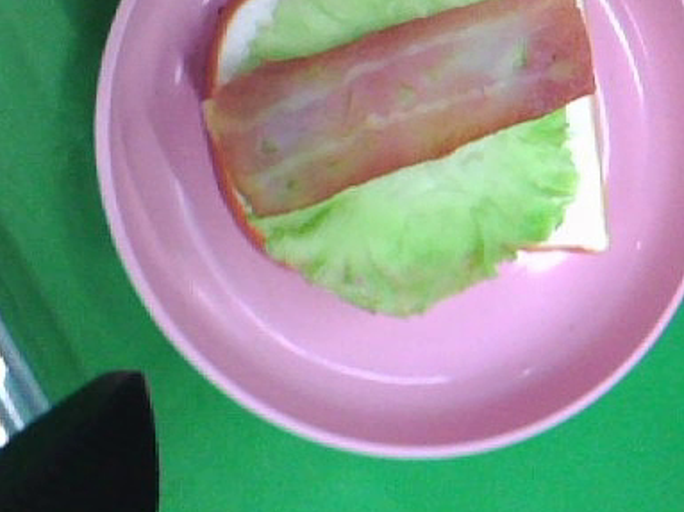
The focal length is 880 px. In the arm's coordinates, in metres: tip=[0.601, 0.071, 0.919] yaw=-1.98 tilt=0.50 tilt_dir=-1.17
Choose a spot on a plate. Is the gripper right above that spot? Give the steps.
Plate: at (474, 375)
Spot straight below the gripper: (249, 287)
Error right in the picture ~ 0.077 m
Error up in the picture ~ -0.033 m
Picture right, in the arm's axes = (cos(yaw), sin(yaw)) = (cos(-1.98), sin(-1.98)) = (-0.398, -0.917)
Picture up, in the arm's axes = (-sin(yaw), cos(yaw)) = (0.917, -0.398)
Move = error right * picture right + error up * picture up = 0.077 * (-0.398, -0.917) + (-0.033) * (0.917, -0.398) = (-0.061, -0.057) m
New position = tip + move = (0.601, 0.071) + (-0.061, -0.057) = (0.540, 0.014) m
Length of the move = sqrt((-0.061)**2 + (-0.057)**2) = 0.083 m
Lined up (within 0.02 m)? 0.083 >= 0.02, so no
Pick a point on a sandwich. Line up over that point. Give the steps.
Sandwich: at (402, 104)
Spot straight below the gripper: (249, 287)
Error right in the picture ~ 0.043 m
Error up in the picture ~ 0.060 m
Picture right, in the arm's axes = (cos(yaw), sin(yaw)) = (cos(-1.98), sin(-1.98)) = (-0.398, -0.917)
Picture up, in the arm's axes = (-sin(yaw), cos(yaw)) = (0.917, -0.398)
Move = error right * picture right + error up * picture up = 0.043 * (-0.398, -0.917) + 0.060 * (0.917, -0.398) = (0.038, -0.063) m
New position = tip + move = (0.601, 0.071) + (0.038, -0.063) = (0.639, 0.008) m
Length of the move = sqrt(0.038**2 + (-0.063)**2) = 0.074 m
Already lined up (within 0.02 m)? 0.074 >= 0.02, so no
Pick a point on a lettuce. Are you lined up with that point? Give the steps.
Lettuce: at (429, 229)
Spot straight below the gripper: (249, 287)
Error right in the picture ~ 0.055 m
Error up in the picture ~ 0.019 m
Picture right, in the arm's axes = (cos(yaw), sin(yaw)) = (cos(-1.98), sin(-1.98)) = (-0.398, -0.917)
Picture up, in the arm's axes = (-sin(yaw), cos(yaw)) = (0.917, -0.398)
Move = error right * picture right + error up * picture up = 0.055 * (-0.398, -0.917) + 0.019 * (0.917, -0.398) = (-0.004, -0.058) m
New position = tip + move = (0.601, 0.071) + (-0.004, -0.058) = (0.597, 0.013) m
Length of the move = sqrt((-0.004)**2 + (-0.058)**2) = 0.058 m
Lined up (within 0.02 m)? 0.058 >= 0.02, so no
